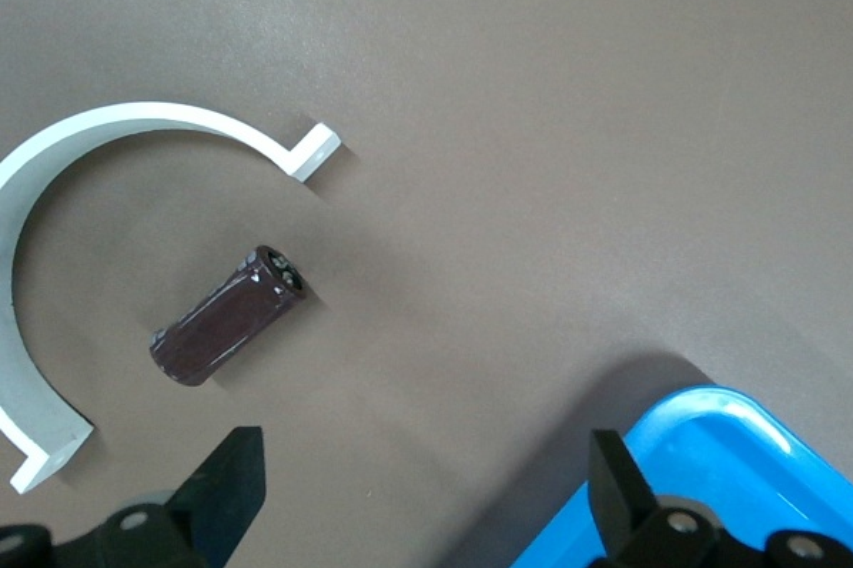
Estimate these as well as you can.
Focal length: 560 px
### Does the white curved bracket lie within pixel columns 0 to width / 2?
yes

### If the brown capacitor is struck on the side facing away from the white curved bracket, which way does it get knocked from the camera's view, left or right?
left

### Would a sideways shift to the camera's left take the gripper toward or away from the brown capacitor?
toward

